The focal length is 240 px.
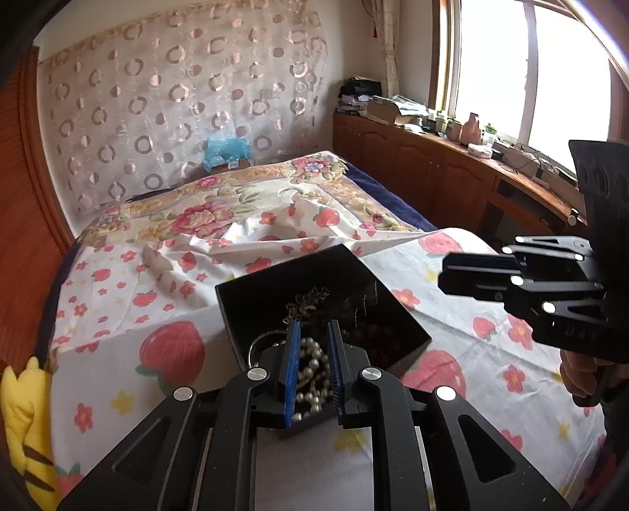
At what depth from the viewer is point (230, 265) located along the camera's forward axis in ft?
2.23

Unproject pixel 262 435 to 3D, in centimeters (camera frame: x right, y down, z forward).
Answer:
(-4.0, 13.0, 15.1)

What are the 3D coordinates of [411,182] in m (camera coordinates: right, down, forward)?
(0.650, -0.566, 1.457)

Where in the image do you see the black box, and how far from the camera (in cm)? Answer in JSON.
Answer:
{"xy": [275, 291], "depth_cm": 21.8}

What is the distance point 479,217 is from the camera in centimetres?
108.9

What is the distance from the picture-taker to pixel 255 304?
213 millimetres

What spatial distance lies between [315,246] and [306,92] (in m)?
1.65

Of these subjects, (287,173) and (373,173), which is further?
(373,173)

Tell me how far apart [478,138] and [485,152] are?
0.22 metres

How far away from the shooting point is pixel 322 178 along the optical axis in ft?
3.80

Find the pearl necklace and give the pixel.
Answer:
[313,377]

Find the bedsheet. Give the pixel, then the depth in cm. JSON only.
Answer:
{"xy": [118, 354], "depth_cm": 18.5}

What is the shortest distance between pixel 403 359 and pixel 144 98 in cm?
198.5

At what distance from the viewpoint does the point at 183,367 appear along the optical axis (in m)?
0.19

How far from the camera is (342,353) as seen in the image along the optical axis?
90 millimetres

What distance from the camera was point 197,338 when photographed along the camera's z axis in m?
0.21

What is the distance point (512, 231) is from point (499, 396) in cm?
160.6

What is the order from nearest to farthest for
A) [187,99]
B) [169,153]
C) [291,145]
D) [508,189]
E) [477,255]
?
[477,255] < [508,189] < [187,99] < [169,153] < [291,145]

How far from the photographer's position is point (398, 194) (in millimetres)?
1600

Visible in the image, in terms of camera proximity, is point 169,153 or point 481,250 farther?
point 169,153
